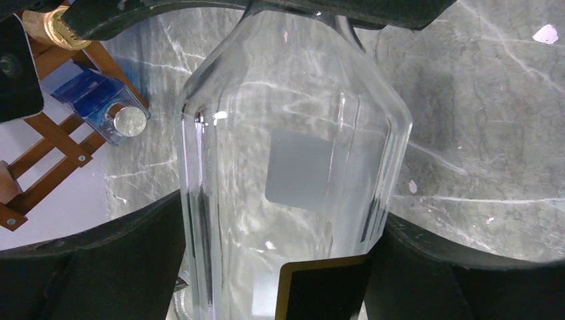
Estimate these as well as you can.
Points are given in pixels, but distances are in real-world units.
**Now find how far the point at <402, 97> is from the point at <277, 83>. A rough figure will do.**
6 in

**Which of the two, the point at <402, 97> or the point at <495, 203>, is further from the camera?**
the point at <402, 97>

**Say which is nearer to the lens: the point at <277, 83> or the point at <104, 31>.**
the point at <277, 83>

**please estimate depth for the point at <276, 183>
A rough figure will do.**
3 in

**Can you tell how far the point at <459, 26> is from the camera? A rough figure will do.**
7 in

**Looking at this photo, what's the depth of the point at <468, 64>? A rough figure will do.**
7 in

